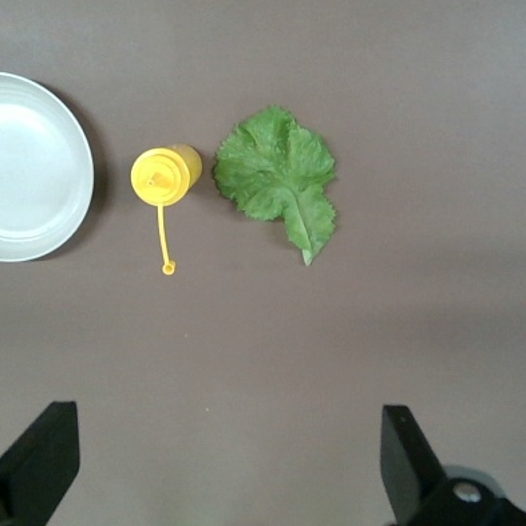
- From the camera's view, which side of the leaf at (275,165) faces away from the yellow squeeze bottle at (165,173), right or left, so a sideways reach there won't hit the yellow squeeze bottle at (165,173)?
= right
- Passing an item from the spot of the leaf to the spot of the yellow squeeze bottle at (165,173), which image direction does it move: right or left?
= left
